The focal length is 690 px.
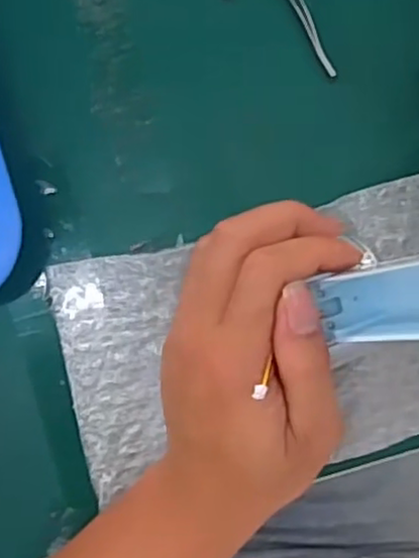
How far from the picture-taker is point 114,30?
33.7 centimetres

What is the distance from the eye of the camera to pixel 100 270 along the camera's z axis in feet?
1.107

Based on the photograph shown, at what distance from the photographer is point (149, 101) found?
33.8cm

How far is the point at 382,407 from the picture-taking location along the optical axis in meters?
0.330

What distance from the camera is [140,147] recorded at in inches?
13.37

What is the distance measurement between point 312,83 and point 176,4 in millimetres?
76

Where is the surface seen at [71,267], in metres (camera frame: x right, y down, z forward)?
(-0.065, -0.006, 0.338)

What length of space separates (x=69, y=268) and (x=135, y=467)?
0.330ft

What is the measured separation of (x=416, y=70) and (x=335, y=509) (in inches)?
12.04

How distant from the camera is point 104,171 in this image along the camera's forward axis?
1.114 ft

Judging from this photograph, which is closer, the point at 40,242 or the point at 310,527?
the point at 40,242

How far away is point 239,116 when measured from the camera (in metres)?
0.338

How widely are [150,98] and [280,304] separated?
0.139m

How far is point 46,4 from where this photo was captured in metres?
0.337

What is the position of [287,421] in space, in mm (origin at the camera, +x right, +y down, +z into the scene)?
(30, 55, 266)

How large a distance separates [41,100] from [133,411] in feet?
0.509

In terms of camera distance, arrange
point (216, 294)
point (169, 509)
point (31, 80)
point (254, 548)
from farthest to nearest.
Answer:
point (254, 548), point (31, 80), point (169, 509), point (216, 294)

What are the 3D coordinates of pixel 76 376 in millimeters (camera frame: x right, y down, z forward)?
(-63, 47, 338)

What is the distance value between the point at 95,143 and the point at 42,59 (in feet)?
0.154

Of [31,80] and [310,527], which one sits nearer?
[31,80]

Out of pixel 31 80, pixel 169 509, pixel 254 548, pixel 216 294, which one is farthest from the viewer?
pixel 254 548

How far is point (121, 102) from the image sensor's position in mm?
338

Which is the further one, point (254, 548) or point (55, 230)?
point (254, 548)
